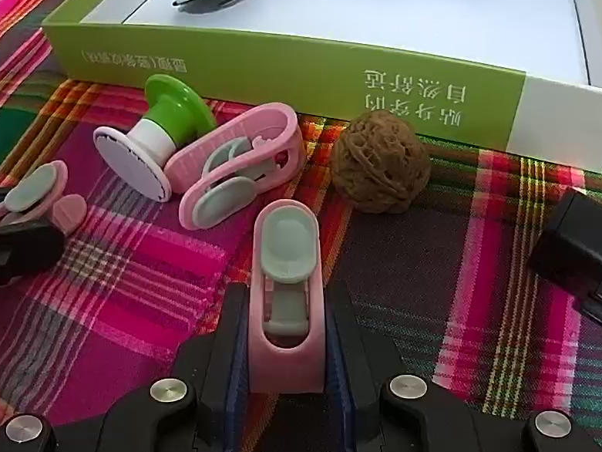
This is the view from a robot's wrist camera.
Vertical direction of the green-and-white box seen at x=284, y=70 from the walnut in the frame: up
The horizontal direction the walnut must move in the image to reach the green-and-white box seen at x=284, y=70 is left.
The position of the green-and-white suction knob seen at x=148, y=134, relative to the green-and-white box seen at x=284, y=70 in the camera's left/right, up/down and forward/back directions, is 45 mm to the left, 23 mm down and 9 mm back.
